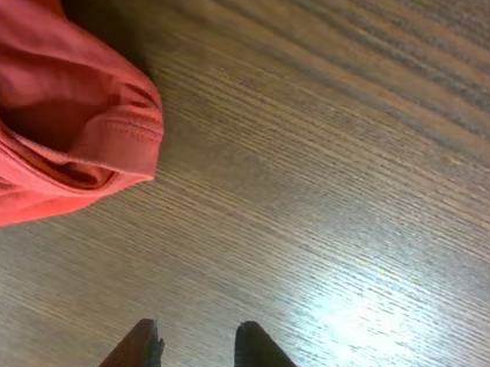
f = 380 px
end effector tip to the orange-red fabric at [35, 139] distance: 3.9 inches
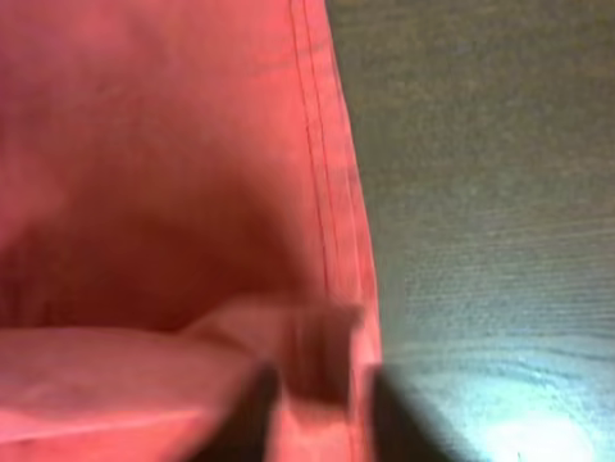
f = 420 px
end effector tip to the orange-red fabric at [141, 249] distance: 5.3 inches
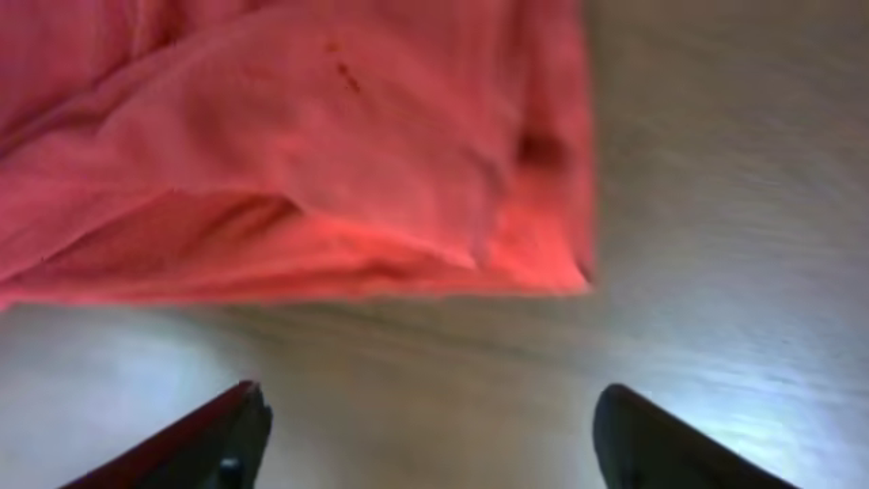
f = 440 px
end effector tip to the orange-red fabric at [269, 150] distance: 5.1 inches
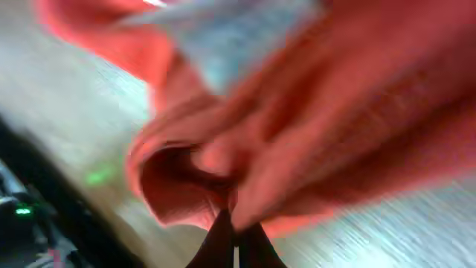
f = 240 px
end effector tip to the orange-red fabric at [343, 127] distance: 2.2 inches
